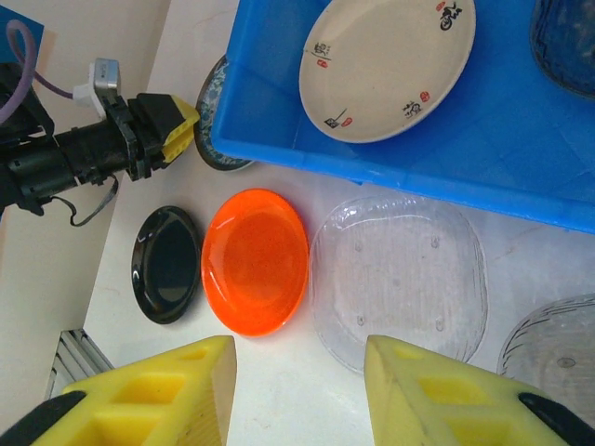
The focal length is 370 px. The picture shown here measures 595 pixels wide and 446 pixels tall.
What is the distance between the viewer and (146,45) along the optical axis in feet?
2.033

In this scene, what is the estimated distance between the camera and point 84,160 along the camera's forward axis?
1.199 ft

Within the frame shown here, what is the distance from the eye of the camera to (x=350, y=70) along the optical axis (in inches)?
12.85

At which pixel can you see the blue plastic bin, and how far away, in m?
(520,138), 0.251 m

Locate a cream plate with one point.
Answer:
[386, 65]

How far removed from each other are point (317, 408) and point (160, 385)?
29.5cm

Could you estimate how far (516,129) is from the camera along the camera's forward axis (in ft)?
0.831

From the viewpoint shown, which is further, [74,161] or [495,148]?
[74,161]

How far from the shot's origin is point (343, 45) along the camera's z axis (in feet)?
1.090

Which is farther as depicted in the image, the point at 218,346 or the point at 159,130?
the point at 159,130

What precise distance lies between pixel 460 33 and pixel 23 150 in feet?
1.277

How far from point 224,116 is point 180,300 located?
0.244 meters

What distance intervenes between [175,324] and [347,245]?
268 mm

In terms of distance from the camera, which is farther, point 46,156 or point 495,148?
point 46,156

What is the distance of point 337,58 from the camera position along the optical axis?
334 millimetres

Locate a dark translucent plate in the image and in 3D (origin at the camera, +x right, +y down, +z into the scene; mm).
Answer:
[569, 37], at (173, -118, 229)

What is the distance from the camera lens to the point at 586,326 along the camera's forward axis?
222 mm

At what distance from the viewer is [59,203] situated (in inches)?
23.25

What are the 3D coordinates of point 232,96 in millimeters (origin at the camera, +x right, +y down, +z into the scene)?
(-52, -106, 303)

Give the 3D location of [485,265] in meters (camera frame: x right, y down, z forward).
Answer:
(0.136, 0.030, 0.259)
